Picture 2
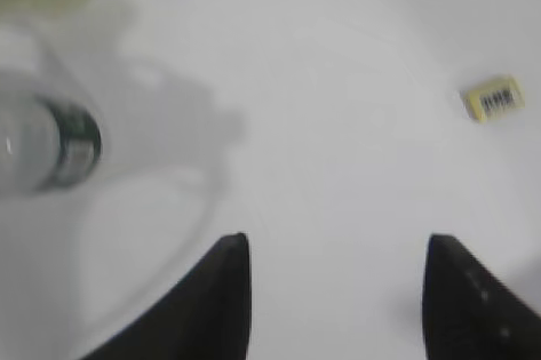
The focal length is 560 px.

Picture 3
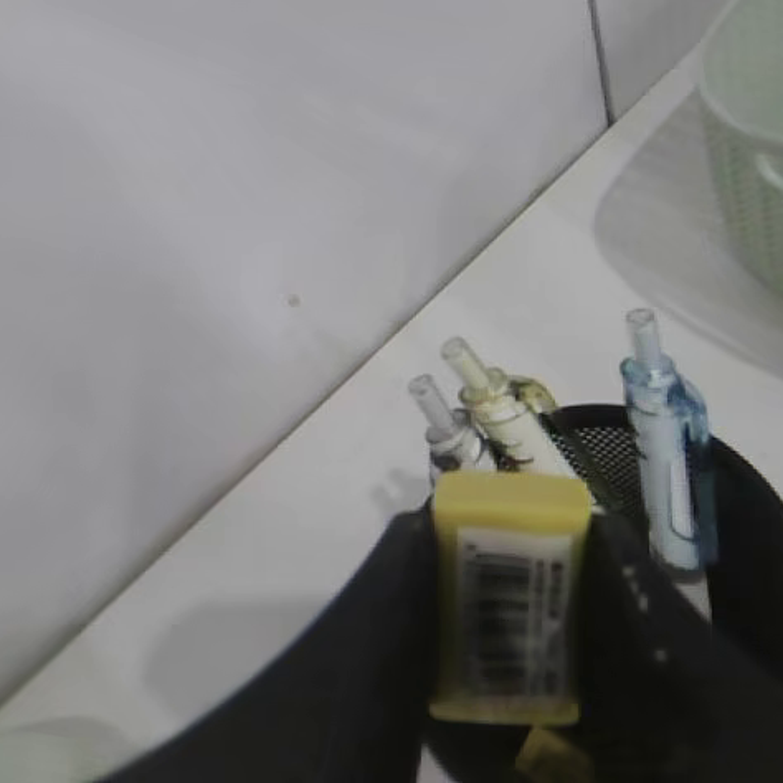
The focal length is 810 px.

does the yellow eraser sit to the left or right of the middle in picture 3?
right
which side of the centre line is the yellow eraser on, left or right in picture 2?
right
